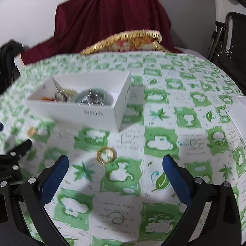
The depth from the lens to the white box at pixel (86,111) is 137 mm.
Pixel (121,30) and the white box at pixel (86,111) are 386 mm apart.
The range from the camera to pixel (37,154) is 136 mm.
